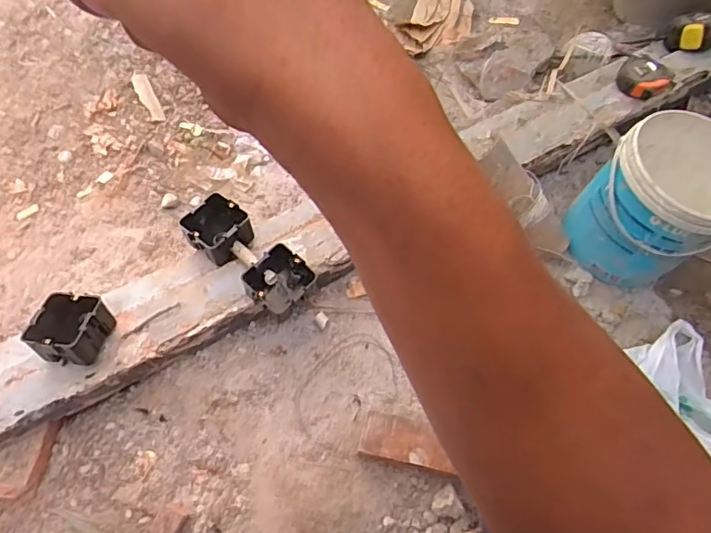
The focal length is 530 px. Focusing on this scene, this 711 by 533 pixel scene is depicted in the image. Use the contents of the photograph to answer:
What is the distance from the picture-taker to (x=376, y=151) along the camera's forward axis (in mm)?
121

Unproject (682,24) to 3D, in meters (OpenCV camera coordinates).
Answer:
(0.557, -0.413, 0.894)

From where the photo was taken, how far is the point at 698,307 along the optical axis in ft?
2.565

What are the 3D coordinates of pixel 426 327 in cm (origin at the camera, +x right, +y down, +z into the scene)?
(2.1, 1.8, 15.6)

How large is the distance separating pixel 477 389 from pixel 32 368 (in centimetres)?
62.9

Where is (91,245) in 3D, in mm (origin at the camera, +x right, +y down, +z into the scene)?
(-387, -31, 781)

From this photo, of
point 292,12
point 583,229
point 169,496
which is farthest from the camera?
point 583,229

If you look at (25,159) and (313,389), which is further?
(25,159)

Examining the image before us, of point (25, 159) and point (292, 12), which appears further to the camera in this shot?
point (25, 159)

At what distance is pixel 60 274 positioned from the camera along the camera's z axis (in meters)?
0.759

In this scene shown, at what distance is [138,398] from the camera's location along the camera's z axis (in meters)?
0.676

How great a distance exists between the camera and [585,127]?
0.814m

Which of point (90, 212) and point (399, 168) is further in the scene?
point (90, 212)

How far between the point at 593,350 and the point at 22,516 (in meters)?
0.705

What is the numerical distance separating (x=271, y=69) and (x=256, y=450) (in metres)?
0.601

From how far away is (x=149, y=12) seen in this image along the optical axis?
105 millimetres

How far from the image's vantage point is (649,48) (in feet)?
3.043

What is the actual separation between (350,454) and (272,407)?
0.367 ft

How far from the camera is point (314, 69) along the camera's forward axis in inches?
4.45

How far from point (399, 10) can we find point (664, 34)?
0.480 metres

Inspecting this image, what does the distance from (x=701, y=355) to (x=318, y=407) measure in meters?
0.539

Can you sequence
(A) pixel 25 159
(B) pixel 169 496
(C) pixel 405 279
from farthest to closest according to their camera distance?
(A) pixel 25 159 → (B) pixel 169 496 → (C) pixel 405 279

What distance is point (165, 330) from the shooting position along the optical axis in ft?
2.135
